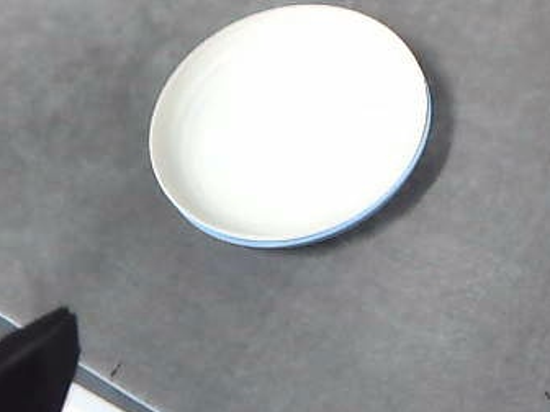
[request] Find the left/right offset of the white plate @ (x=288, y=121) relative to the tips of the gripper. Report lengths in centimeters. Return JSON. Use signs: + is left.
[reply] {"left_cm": 4.5}
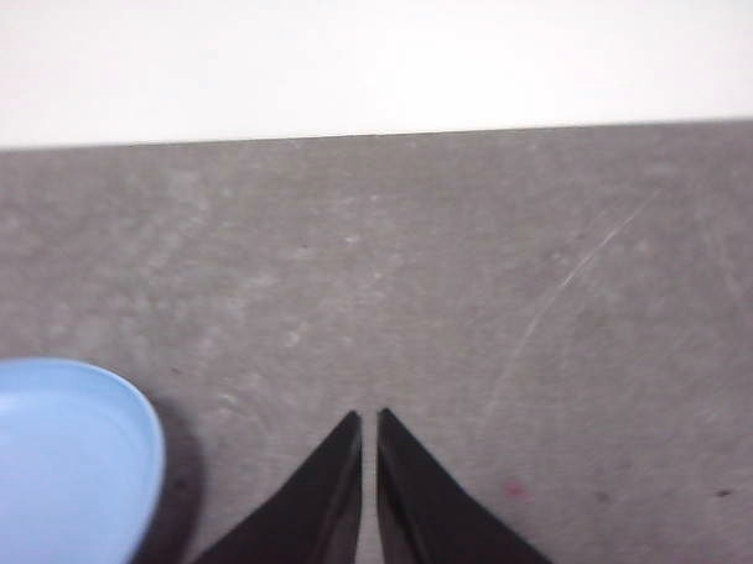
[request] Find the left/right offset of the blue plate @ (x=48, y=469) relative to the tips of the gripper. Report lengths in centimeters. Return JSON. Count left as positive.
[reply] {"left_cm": 16.1}
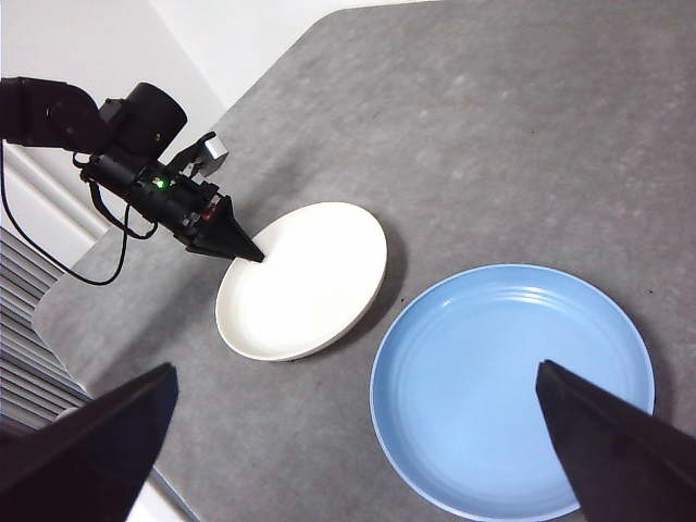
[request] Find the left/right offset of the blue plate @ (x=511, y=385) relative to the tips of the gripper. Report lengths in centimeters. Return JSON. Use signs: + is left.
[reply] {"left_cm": -11.6}
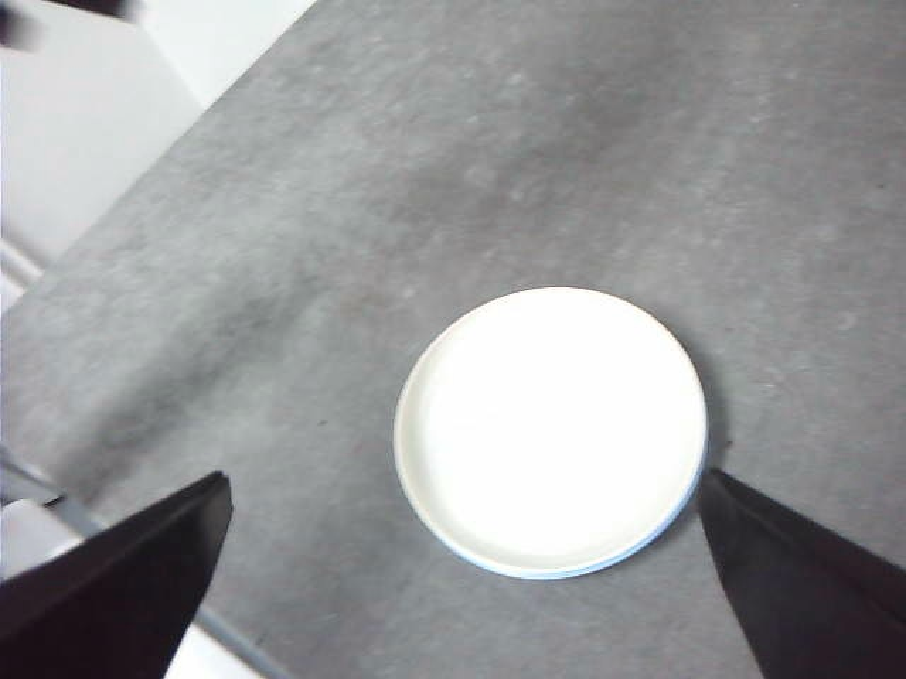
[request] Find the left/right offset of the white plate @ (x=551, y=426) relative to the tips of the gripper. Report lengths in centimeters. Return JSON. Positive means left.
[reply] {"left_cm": -6.0}
